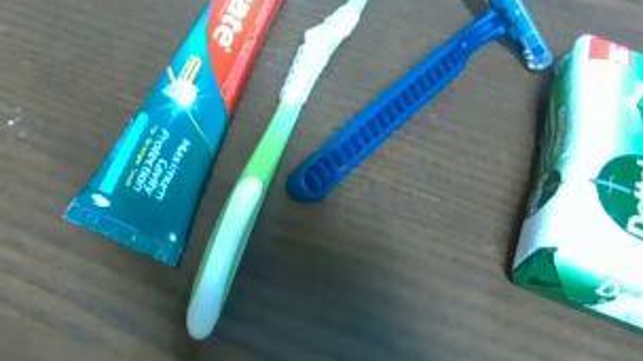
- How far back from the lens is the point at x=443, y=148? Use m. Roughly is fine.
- 0.24 meters
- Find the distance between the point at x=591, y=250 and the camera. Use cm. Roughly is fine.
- 20 centimeters
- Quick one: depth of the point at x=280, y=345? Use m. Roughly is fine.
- 0.19 meters
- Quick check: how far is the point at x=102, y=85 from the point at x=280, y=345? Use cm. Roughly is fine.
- 10 centimeters
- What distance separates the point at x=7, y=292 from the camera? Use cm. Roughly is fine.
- 17 centimeters
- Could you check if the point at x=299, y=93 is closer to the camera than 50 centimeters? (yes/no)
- yes
